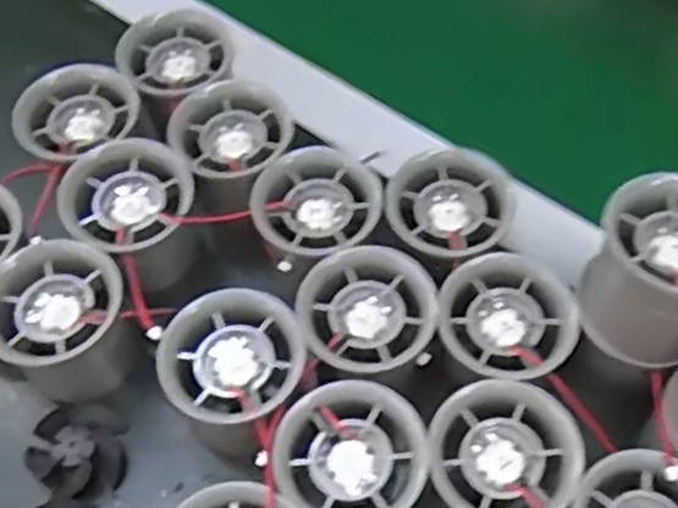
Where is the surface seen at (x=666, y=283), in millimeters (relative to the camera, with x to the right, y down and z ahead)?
(116, 11, 288)

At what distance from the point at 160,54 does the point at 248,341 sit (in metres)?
0.17

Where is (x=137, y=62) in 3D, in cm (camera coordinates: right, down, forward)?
(-10.0, -9.5, 41.2)

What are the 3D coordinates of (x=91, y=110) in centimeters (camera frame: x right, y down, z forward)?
(-12.1, -7.0, 40.7)

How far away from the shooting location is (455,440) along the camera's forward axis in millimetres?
317

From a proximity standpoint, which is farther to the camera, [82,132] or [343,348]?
[82,132]

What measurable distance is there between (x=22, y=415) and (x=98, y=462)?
0.05 m

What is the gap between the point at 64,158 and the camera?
38.2 centimetres

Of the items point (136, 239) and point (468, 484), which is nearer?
point (468, 484)

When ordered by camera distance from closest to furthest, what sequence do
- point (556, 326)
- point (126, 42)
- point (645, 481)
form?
point (645, 481) < point (556, 326) < point (126, 42)

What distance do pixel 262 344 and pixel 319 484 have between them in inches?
2.48

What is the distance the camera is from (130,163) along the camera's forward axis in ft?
1.25

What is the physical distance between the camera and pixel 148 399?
0.38 m

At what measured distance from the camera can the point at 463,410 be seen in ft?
1.05

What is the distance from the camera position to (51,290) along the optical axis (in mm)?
353

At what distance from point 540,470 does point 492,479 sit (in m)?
0.02

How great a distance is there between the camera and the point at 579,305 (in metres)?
0.33

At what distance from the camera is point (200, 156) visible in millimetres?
384

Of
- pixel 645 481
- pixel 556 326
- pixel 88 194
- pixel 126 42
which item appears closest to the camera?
pixel 645 481

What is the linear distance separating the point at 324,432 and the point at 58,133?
197mm

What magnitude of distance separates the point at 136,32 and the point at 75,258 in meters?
0.13

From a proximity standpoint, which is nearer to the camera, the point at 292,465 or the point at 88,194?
the point at 292,465

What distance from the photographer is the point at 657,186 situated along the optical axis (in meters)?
0.30
